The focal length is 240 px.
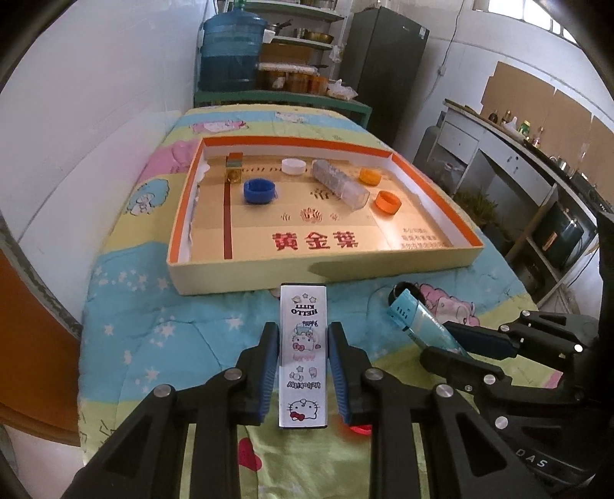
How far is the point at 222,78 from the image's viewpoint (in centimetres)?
68.9

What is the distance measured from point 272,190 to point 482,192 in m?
1.60

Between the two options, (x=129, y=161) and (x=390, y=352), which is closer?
(x=390, y=352)

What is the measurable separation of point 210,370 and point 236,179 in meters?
0.19

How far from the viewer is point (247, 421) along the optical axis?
6.5 cm

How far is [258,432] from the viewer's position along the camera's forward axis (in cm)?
10.1

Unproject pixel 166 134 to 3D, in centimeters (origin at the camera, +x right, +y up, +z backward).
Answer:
(-28.7, 27.9, -37.2)

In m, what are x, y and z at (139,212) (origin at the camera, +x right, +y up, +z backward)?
(-0.166, 0.056, -0.191)

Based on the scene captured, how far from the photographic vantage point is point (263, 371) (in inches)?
3.19

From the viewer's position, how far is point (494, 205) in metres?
1.03

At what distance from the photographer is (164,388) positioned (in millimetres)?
65

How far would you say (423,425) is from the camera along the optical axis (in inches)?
2.44

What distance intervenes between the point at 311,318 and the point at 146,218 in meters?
0.18

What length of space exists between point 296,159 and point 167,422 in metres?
0.33

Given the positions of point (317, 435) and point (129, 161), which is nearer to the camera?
point (317, 435)

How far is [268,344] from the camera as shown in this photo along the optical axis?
0.328ft

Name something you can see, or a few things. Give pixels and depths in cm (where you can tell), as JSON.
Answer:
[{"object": "white Hello Kitty box", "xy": [303, 353], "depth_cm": 11.4}, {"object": "orange-rimmed cardboard tray", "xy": [325, 268], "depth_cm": 15.8}, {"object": "lighter", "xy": [418, 327], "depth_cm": 13.2}, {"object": "water jug", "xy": [230, 53]}, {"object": "small gold box", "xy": [234, 169], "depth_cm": 22.6}]

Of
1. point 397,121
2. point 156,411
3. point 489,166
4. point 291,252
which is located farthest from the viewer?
point 397,121
